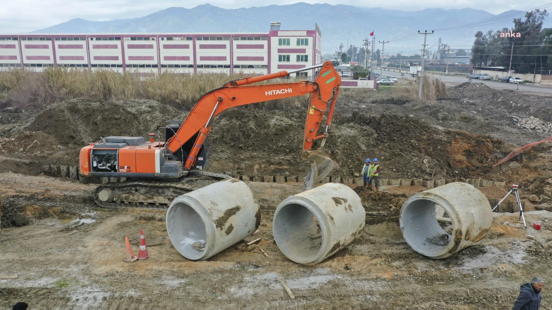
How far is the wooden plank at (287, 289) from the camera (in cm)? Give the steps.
Edges: (281, 280), (293, 299)
Actual span ≈ 39.4 cm
Span in the image = √((293 − 281)² + (299 − 280)²) = 22 px
Focal length ≈ 400 px
Depth = focal length × actual span / span in the image = 400 × 39.4 / 22 = 716.4 cm
